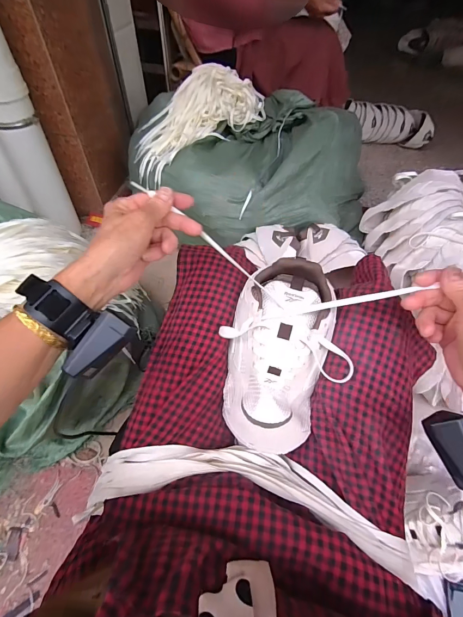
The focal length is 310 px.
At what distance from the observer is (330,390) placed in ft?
1.22

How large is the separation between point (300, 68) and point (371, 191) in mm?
485

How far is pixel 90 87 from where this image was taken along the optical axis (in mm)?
901

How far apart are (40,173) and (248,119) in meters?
0.60

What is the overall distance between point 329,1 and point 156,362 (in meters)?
1.19

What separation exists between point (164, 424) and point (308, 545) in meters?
0.19

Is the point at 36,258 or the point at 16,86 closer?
the point at 36,258

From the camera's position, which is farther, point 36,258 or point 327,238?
point 327,238

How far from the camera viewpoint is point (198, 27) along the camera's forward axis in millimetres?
1045

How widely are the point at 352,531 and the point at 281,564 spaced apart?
87 mm

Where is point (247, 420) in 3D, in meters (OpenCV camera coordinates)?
(0.018, 0.127, 0.357)

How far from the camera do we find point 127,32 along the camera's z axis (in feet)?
3.54

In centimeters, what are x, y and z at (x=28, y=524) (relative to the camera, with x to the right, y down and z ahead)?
(-42.9, 45.6, 66.4)

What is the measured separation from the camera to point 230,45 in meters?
1.04

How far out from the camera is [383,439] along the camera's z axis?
34.3 centimetres

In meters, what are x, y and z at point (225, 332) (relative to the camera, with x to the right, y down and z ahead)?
(-0.008, 0.030, 0.394)

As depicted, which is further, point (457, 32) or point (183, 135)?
point (457, 32)

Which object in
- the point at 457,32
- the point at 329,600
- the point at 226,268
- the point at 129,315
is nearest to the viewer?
the point at 329,600

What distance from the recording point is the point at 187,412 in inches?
15.06

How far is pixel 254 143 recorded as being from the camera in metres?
0.86

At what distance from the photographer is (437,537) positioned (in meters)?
0.55

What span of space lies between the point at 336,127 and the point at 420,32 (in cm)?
207.6

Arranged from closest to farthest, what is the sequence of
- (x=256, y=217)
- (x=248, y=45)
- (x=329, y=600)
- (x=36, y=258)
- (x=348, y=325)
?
(x=329, y=600)
(x=348, y=325)
(x=36, y=258)
(x=256, y=217)
(x=248, y=45)
